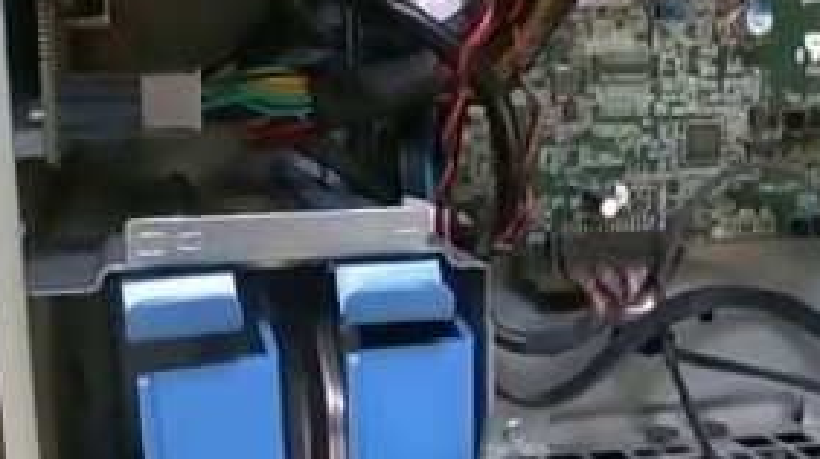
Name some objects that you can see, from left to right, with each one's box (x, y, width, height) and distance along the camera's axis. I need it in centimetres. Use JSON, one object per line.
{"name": "multicolored wire bundle", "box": [204, 67, 110, 58], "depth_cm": 22.7}
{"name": "black cable", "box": [291, 134, 110, 72], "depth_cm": 26.0}
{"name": "black cable", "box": [491, 311, 117, 46], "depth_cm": 32.1}

